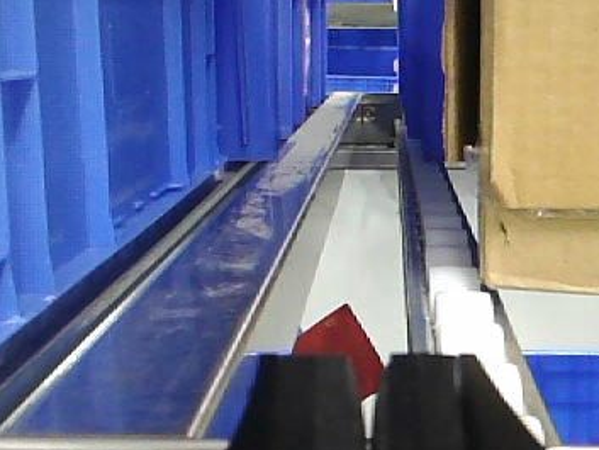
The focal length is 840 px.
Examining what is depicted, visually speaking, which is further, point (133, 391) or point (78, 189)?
point (78, 189)

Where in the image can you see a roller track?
(445,258)

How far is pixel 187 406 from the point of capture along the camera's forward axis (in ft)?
0.81

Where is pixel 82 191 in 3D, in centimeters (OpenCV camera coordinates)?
(-8.5, -1.4, 34.4)

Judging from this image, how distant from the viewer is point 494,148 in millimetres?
300

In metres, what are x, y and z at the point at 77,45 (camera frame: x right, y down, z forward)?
(-0.085, -0.070, 0.336)

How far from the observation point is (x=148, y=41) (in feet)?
1.44

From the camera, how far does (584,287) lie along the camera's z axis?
0.31m

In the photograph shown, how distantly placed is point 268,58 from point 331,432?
53.4cm

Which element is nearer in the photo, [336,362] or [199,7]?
[336,362]

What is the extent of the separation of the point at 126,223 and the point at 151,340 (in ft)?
0.33

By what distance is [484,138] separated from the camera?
31.0cm

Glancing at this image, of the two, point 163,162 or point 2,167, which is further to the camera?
point 163,162

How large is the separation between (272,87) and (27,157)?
13.40 inches

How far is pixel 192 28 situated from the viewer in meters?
0.52

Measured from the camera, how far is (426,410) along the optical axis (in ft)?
0.33

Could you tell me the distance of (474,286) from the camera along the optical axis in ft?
1.10

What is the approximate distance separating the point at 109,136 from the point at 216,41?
234 millimetres
